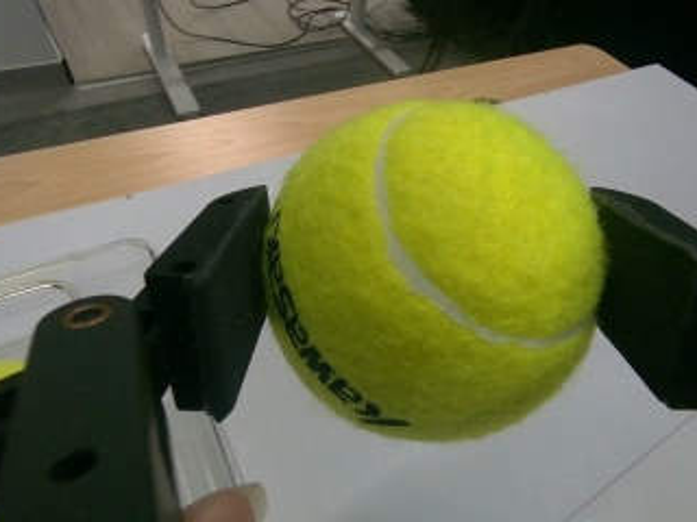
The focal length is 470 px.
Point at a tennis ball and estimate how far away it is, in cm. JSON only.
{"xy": [436, 266], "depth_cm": 7.6}
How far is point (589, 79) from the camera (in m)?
0.571
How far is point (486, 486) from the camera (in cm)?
22.7
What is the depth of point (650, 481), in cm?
24.1
